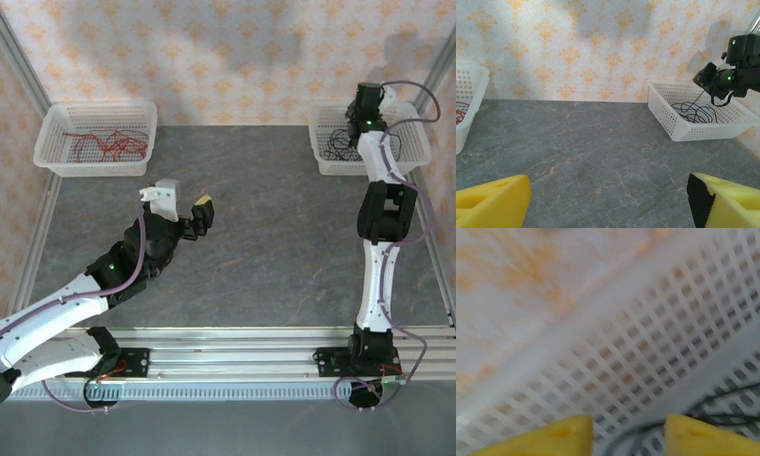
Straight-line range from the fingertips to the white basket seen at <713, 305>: 15.4 centimeters.
